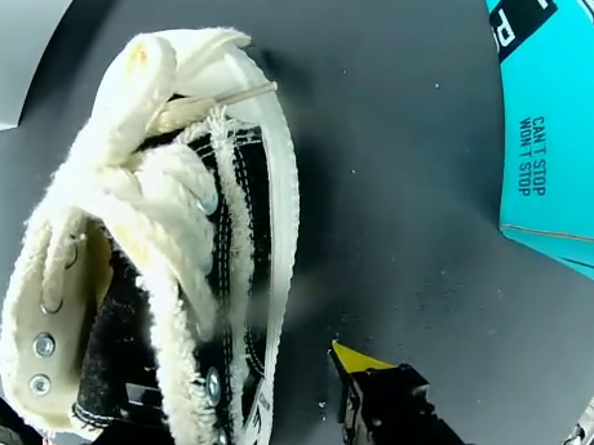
Prompt: Tell me if the surface at (276, 38) is beyond 200 millimeters from the camera.
Response: No

Prompt: The surface at (318, 324) — depth? Use mm.
Response: 138 millimeters.

Prompt: How far is the surface at (151, 191) from where the picture was taken? Use mm.
Response: I'd say 61 millimeters.

Prompt: What distance is the surface at (453, 307) from the camera at? Use mm.
Response: The camera is 137 millimeters from the surface at (453, 307).

Prompt: Is the surface at (362, 228) more in the foreground than the surface at (129, 218)?
Response: No

Prompt: In this picture, how far from the camera is the surface at (189, 234)? Use mm.
Response: I'd estimate 65 millimeters.

Prompt: The surface at (189, 234) and the surface at (276, 38): distance? Use mm.
Response: My estimate is 131 millimeters.

Prompt: What is the distance between the surface at (151, 191) and the surface at (129, 218), measured point to point? Use mm.
Response: About 10 millimeters, straight-line.

